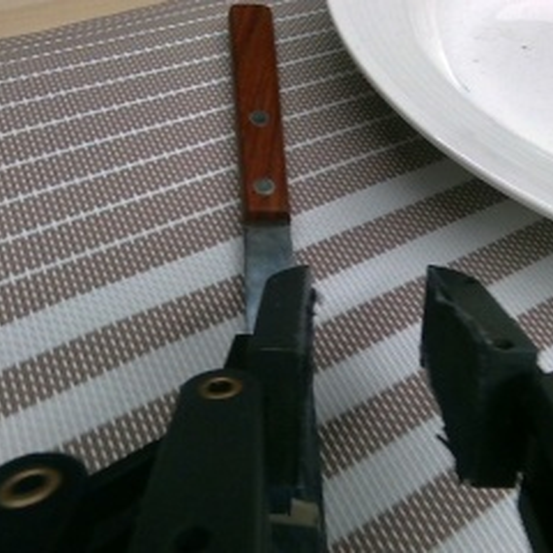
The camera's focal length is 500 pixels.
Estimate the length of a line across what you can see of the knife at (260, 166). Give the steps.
Actual size: about 1.3 cm
Opposite edges: (240, 168), (284, 165)
Size in pixels = sqrt((284 - 240)^2 + (168 - 165)^2) = 44 px
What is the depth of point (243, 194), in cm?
14.0
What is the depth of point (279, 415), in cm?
7.2
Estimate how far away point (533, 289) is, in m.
0.142
